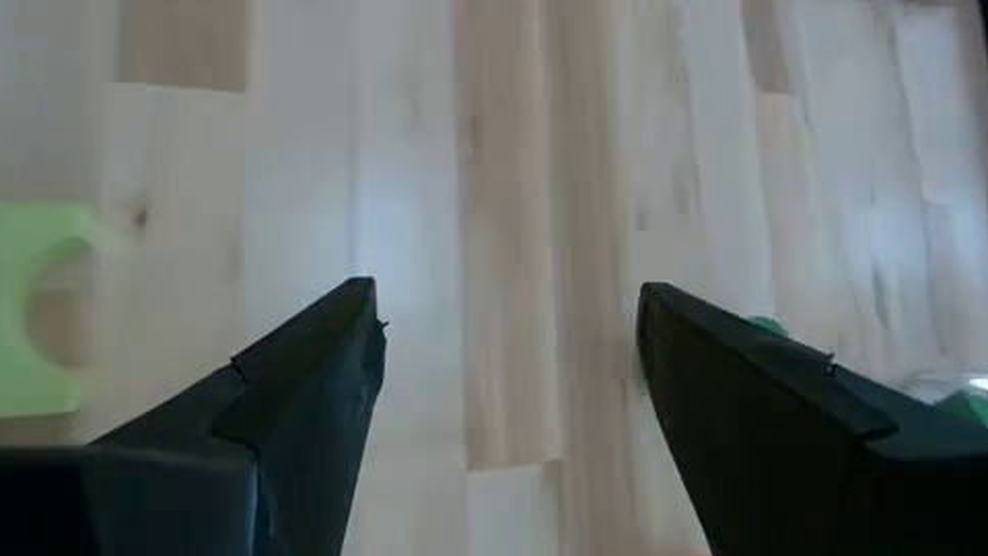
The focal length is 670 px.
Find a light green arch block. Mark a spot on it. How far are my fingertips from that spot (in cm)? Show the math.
Where the fingertips would meet: pixel (518, 306), depth ~ 10.9 cm
Light green arch block: pixel (19, 332), depth ~ 18.8 cm
Forward = object depth - fingertip depth = 18.8 - 10.9 = 7.9 cm
Right of the fingertips ~ -13.4 cm
Down from the fingertips ~ 2.1 cm
Distance = sqrt(forward**2 + right**2 + down**2) = sqrt(7.9**2 + (-13.4)**2 + 2.1**2) = 15.7 cm
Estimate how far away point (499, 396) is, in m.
0.271
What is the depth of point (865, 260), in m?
0.371
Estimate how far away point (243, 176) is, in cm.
24.7
